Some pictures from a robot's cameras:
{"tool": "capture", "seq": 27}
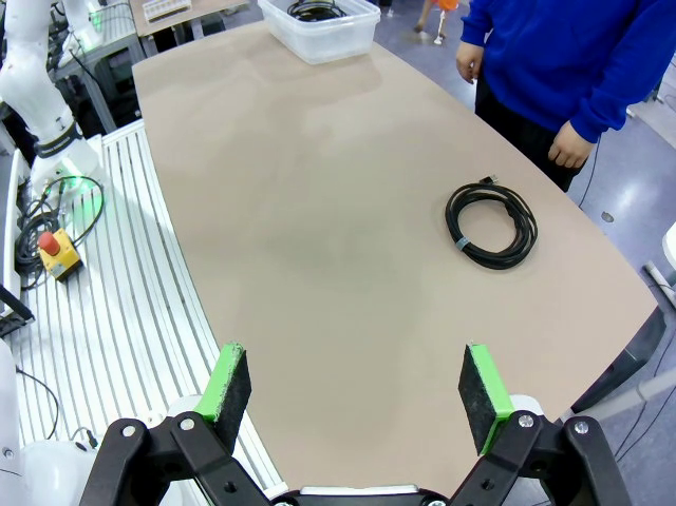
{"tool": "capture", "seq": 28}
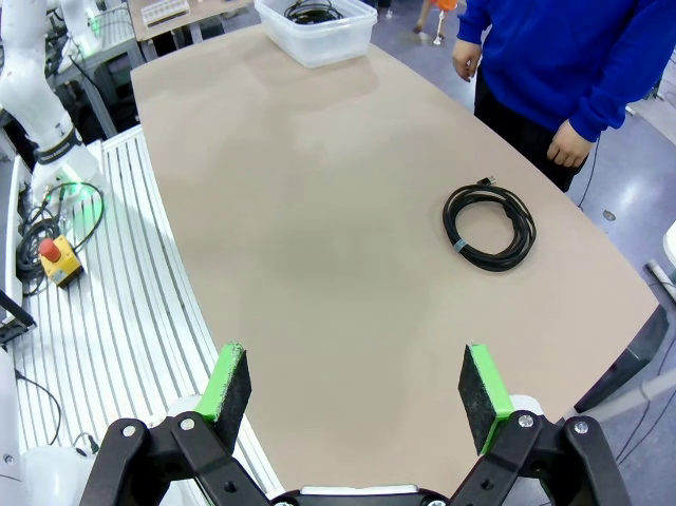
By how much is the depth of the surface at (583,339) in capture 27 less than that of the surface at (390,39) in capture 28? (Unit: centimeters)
233.5 centimeters
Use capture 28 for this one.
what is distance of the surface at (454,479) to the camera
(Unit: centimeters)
35.1 centimeters
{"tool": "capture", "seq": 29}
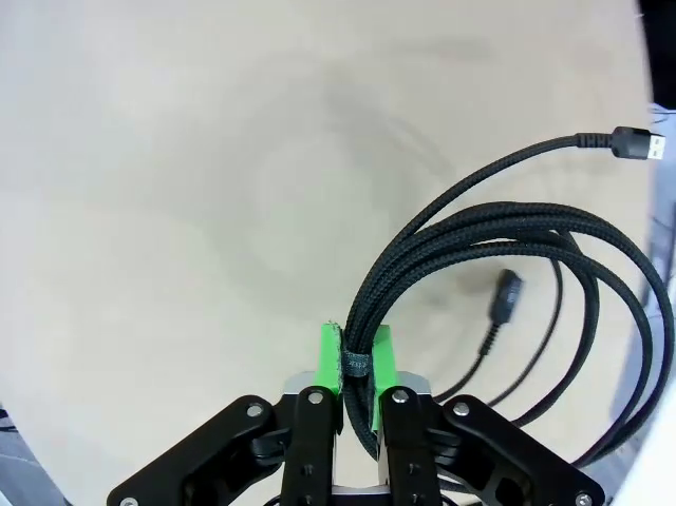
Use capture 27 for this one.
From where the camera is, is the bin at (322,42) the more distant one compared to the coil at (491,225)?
yes
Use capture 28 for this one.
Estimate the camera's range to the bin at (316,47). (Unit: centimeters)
74.7 centimeters
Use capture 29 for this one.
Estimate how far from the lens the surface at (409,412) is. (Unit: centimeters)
9.6 centimeters
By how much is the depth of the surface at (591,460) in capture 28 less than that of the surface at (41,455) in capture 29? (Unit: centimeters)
20.6 centimeters
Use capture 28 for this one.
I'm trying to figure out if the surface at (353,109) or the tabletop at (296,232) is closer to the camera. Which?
the tabletop at (296,232)
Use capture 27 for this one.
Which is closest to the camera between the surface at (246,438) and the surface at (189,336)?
the surface at (246,438)
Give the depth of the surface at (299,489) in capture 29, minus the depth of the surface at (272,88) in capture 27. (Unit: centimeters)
-67.5 centimeters
